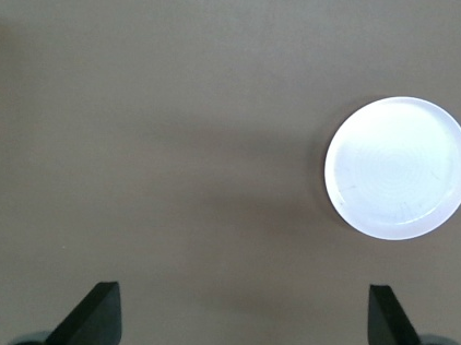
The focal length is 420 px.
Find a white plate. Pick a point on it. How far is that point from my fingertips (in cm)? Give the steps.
Where the fingertips would meet: pixel (248, 295), depth ≈ 16.4 cm
White plate: pixel (399, 155), depth ≈ 54.2 cm
Forward = object depth - fingertip depth = 54.2 - 16.4 = 37.8 cm
Right of the fingertips ≈ 16.8 cm
Down from the fingertips ≈ -4.2 cm
Total distance = √(forward² + right² + down²) = √(37.8² + 16.8² + (-4.2)²) = 41.6 cm
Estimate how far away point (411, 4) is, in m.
0.52
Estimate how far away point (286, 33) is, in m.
0.52
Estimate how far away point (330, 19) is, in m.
0.52
